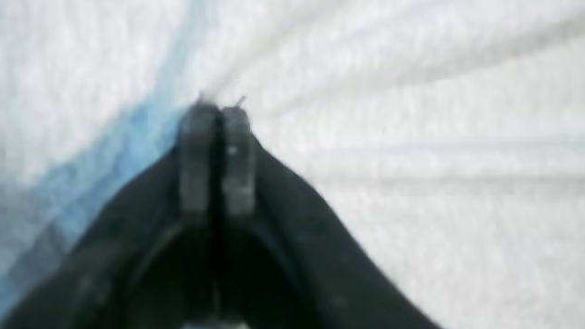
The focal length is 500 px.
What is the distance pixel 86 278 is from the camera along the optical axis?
8.2 centimetres

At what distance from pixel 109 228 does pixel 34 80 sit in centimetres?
5.3

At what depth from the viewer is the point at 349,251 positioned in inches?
3.78

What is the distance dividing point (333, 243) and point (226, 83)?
63 mm

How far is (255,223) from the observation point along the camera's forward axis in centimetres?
10.4

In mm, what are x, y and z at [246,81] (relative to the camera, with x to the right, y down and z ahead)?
(-14, -24, 143)

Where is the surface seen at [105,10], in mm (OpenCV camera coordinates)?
(-50, -41, 127)

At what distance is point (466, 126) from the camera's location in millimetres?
178

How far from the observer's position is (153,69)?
13.1 centimetres

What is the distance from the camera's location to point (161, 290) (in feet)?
0.33

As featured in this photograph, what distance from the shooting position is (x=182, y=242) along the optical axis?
101mm

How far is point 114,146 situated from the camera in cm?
12.8

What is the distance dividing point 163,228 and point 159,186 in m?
0.01

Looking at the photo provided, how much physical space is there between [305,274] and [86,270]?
3.9 cm

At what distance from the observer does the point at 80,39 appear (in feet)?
0.41

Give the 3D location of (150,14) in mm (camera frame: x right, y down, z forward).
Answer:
(-39, -40, 131)

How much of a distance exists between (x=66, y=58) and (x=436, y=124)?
118 millimetres
